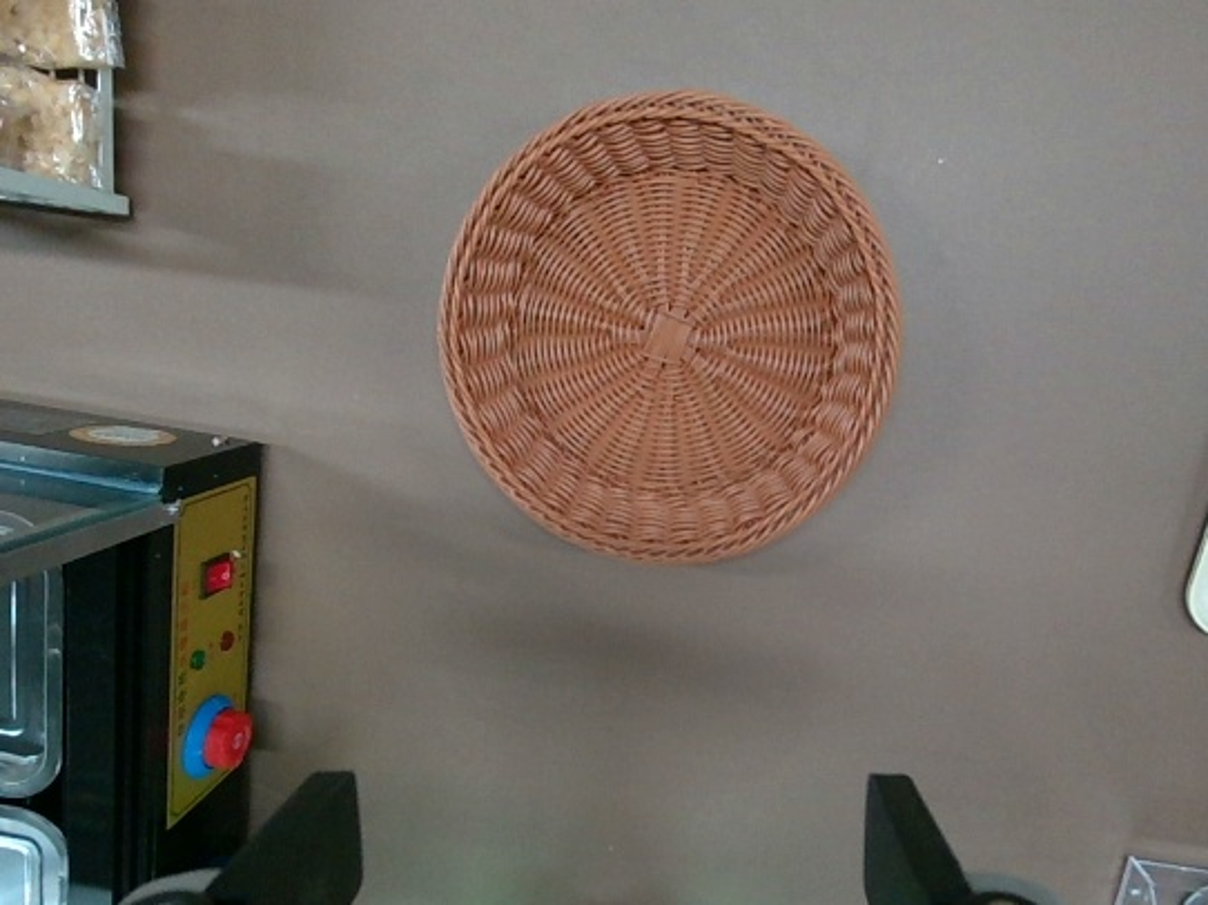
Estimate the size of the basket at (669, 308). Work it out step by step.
Actual size ~ 28.9 cm
Opposite edges: (669, 94), (669, 560)
Apparent size = 560 - 94 = 466 px
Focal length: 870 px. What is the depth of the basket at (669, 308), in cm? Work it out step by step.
Depth = focal length * actual size / apparent size = 870 * 28.9 / 466 = 54.0 cm
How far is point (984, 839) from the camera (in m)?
0.67
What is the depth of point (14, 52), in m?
0.54
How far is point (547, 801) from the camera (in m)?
0.68
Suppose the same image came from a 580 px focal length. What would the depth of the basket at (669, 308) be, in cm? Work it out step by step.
Depth = focal length * actual size / apparent size = 580 * 28.9 / 466 = 36.0 cm
